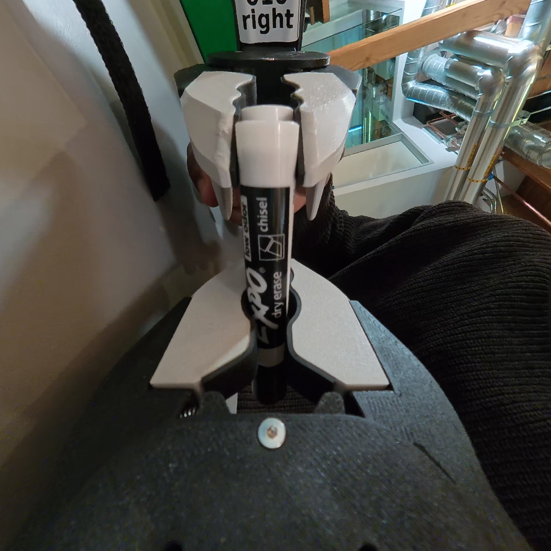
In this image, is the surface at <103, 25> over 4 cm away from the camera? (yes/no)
Yes

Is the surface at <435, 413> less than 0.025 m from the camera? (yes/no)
No

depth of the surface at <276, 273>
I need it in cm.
Maybe 8.1 cm.

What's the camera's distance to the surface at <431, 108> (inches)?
About 130.1 in.

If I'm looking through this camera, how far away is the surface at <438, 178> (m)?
That's 2.838 m.

